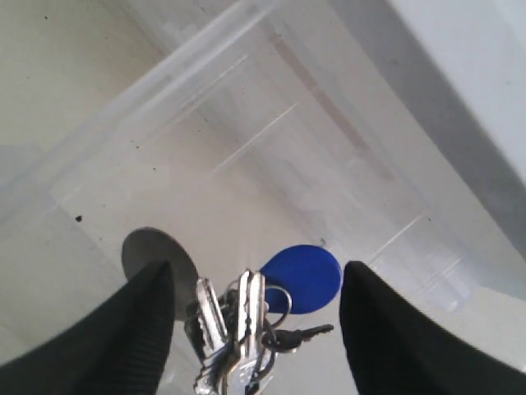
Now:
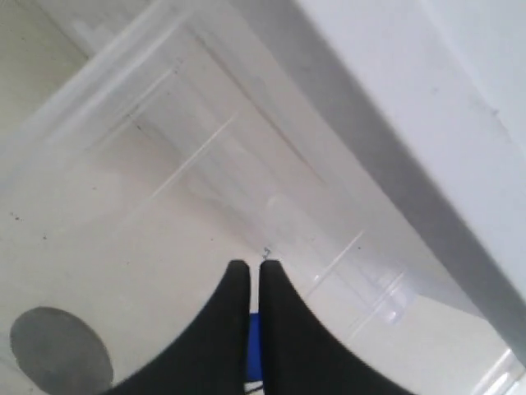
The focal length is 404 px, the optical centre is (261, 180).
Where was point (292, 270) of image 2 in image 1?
[343, 261]
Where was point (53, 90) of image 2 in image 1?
[133, 83]
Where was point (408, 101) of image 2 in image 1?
[481, 84]
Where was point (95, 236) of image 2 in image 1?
[164, 217]
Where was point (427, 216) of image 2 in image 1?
[493, 192]
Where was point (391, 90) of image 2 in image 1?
[466, 74]
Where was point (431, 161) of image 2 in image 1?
[500, 138]
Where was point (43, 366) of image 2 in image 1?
hidden
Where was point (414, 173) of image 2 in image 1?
[483, 149]
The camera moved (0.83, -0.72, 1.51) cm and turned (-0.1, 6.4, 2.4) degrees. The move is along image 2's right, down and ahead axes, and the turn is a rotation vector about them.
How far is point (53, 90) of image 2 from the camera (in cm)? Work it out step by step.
Match in image 1: (133, 83)
Lens distortion: small
With the camera's turn undone = (133, 83) rotated by (0.1, -6.4, -2.4) degrees = (77, 85)
Parallax in x = 77 - 53 = 24 px
Pixels from centre = 77 - 261 = -184 px
Depth = (focal length · move right - pixels from centre · move ahead) / parallax = (404 · 0.83 - (-184) · 1.51) / 24 = (335.32 - (-277.84)) / 24 = 613.16 / 24 = 25.5 cm
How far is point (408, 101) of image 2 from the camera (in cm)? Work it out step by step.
Match in image 1: (481, 84)
Lens distortion: small
With the camera's turn undone = (481, 84) rotated by (0.1, -6.4, -2.4) degrees = (422, 80)
Parallax in y = 80 - 101 = -21 px
Pixels from centre = 80 - 180 = -100 px
Depth = (focal length · move down - pixels from centre · move ahead) / parallax = (404 · (-0.72) - (-100) · 1.51) / (-21) = (-290.88 - (-151)) / (-21) = -139.88 / (-21) = 6.7 cm
